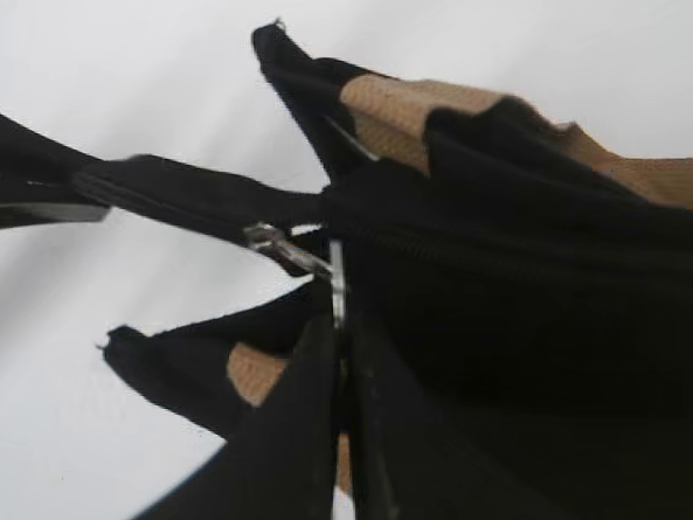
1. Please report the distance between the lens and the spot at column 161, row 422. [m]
~0.34 metres
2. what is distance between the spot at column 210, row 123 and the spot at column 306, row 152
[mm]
~80 millimetres
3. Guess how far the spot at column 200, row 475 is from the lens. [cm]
~7 centimetres
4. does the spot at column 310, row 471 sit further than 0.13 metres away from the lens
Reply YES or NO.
NO
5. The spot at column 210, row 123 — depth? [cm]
~40 centimetres
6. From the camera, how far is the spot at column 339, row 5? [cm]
~39 centimetres
